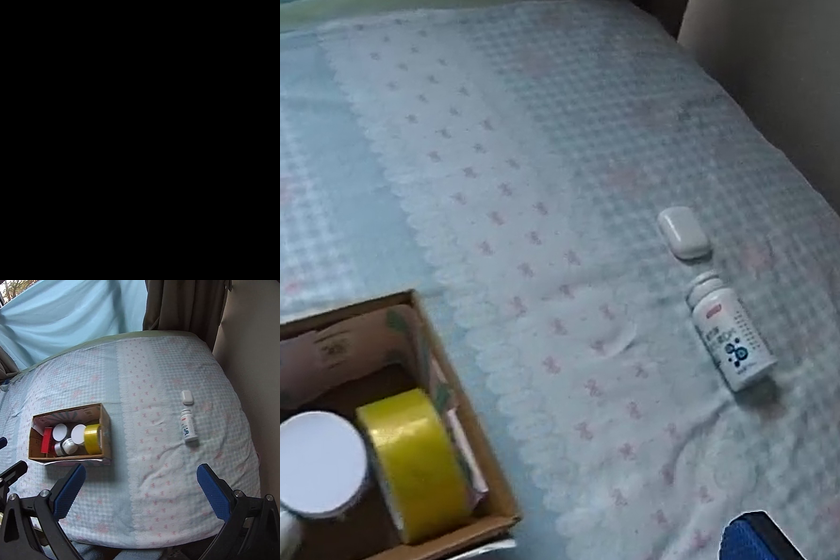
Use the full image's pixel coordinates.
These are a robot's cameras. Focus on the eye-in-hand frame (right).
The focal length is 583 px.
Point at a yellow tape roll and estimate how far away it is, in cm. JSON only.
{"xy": [419, 461], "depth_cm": 32.7}
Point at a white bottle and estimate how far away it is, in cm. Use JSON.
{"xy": [735, 343], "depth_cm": 45.7}
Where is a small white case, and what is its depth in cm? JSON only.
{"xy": [682, 232], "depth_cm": 52.9}
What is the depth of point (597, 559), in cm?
39.8
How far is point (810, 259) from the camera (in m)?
0.556
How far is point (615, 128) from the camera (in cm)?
60.3
